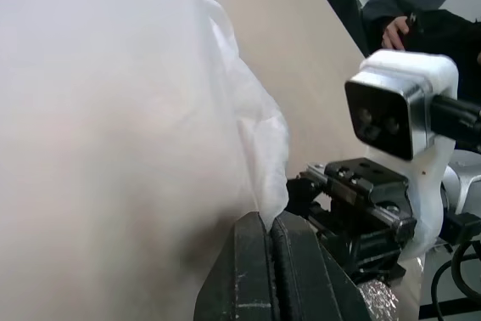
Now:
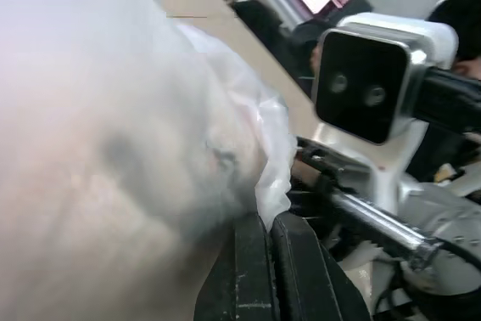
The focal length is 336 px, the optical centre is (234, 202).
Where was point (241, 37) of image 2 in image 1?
[318, 10]
